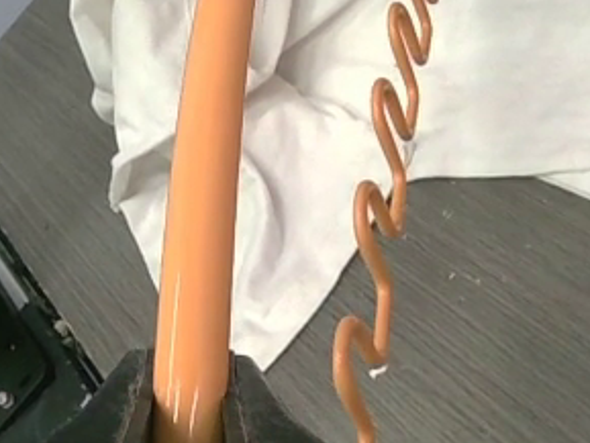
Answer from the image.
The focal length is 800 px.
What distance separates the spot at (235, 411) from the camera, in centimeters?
11.0 centimeters
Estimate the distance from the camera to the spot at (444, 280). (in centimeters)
39.2 centimeters
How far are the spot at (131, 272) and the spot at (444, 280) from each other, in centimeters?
20.2 centimeters
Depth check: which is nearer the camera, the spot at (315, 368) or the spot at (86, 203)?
the spot at (315, 368)
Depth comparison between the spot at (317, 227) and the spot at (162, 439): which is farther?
the spot at (317, 227)
